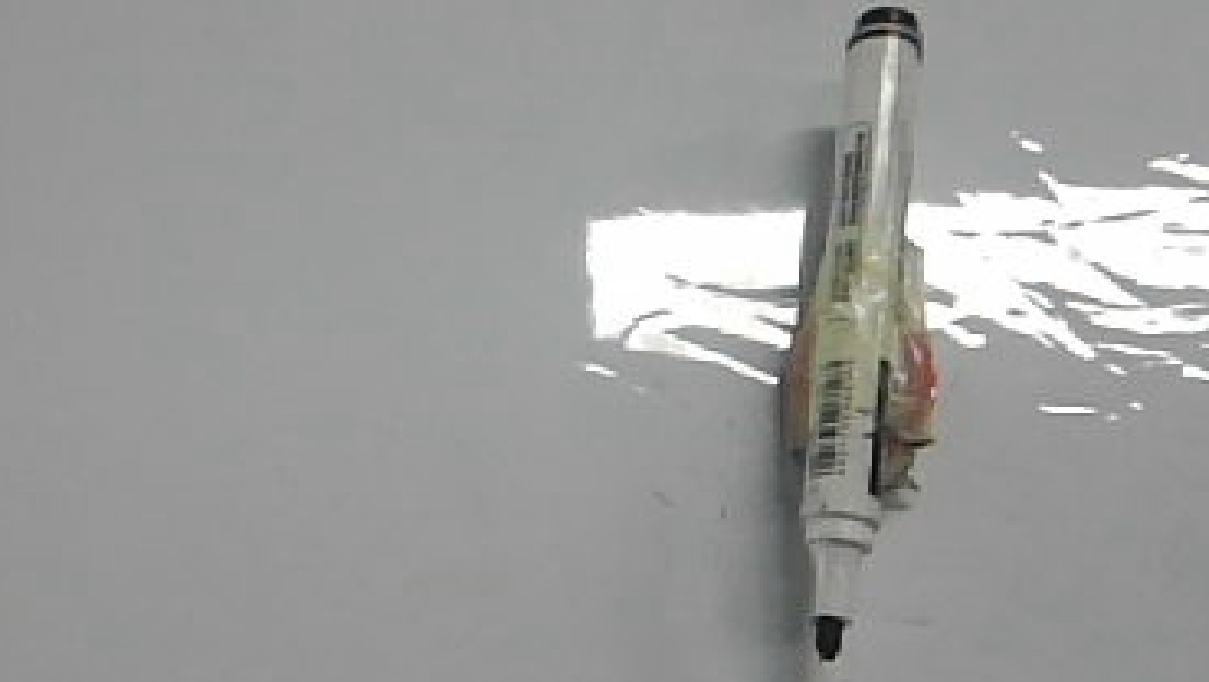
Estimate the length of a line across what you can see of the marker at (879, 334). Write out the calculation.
Actual size ≈ 2.5 cm
Endpoints: (801, 334), (925, 334)
Size in pixels = 925 − 801 = 124 px
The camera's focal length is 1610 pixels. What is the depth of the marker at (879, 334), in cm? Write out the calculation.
Depth = focal length × actual size ÷ size in pixels = 1610 × 2.5 ÷ 124 = 32.5 cm
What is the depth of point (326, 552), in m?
0.319
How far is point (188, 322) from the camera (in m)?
0.334
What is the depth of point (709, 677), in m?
0.310
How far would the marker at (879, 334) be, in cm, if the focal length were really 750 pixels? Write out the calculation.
Depth = focal length × actual size ÷ size in pixels = 750 × 2.5 ÷ 124 = 15.1 cm
